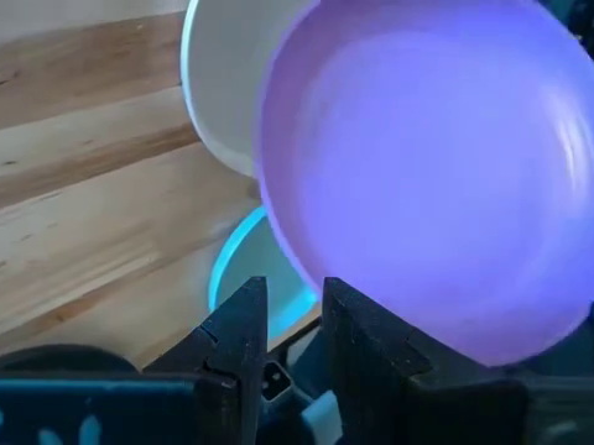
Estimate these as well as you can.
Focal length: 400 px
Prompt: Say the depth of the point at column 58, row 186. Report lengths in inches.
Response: 9.2

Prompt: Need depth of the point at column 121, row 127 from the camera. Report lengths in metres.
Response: 0.247

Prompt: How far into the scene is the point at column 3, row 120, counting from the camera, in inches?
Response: 7.8

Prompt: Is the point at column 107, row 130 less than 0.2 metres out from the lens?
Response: No

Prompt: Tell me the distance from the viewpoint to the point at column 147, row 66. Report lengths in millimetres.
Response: 241

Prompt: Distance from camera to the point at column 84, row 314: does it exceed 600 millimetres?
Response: No

